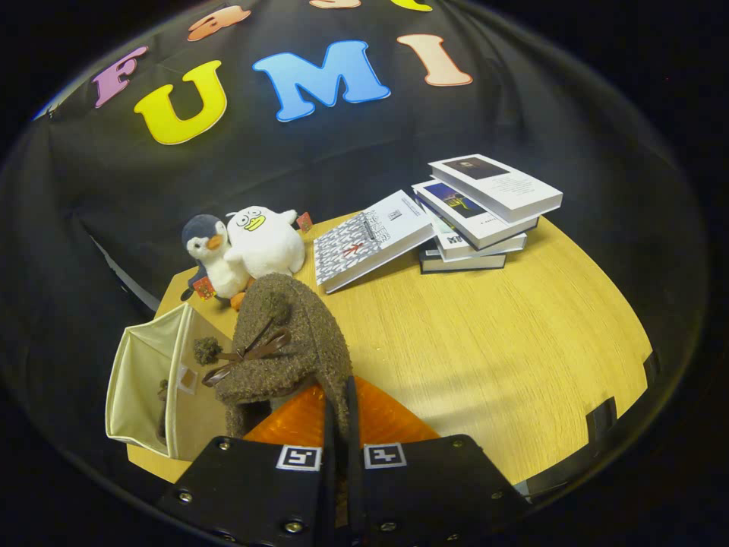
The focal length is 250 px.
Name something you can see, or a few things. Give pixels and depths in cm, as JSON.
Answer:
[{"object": "worktop", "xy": [456, 342], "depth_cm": 34.2}]

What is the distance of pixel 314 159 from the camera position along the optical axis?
677 mm

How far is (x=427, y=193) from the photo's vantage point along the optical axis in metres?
0.496

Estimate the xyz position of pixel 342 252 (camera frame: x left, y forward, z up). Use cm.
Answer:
(4.2, 49.1, 4.8)

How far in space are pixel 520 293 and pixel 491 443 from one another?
274mm

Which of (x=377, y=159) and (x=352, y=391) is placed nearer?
(x=352, y=391)

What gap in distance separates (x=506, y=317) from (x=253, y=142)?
79.9 centimetres

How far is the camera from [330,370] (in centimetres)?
12.9

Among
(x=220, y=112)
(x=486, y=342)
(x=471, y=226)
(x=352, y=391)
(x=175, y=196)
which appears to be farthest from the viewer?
(x=175, y=196)

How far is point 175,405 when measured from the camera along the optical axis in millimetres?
174

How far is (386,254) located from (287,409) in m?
0.370

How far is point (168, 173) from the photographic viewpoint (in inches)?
21.74

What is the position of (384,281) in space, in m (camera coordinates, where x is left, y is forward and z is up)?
(-0.038, 0.465, -0.017)

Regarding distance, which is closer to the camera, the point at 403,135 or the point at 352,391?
the point at 352,391

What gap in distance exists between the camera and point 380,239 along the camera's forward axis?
455 mm

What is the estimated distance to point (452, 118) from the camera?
0.620 meters

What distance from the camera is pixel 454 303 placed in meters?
0.392
